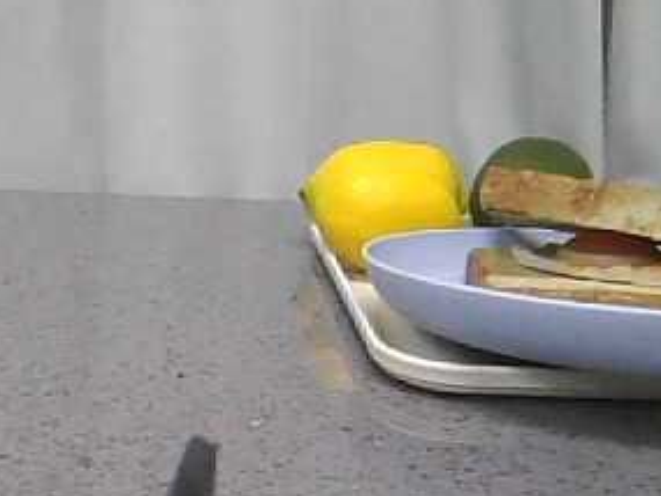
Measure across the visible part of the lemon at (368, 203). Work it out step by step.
Actual span ≈ 8.5 cm
Edge pixels: (319, 228), (453, 160)
Span in pixels = √((453 - 319)² + (228 - 160)²) = 150 px
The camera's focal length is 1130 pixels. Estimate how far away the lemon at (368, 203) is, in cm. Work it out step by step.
Depth = focal length · actual span / span in pixels = 1130 · 8.5 / 150 = 64.0 cm
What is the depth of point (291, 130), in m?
0.77
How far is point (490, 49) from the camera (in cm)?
75.6
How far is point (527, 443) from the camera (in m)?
0.41
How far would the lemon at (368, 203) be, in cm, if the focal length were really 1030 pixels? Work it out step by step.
Depth = focal length · actual span / span in pixels = 1030 · 8.5 / 150 = 58.4 cm
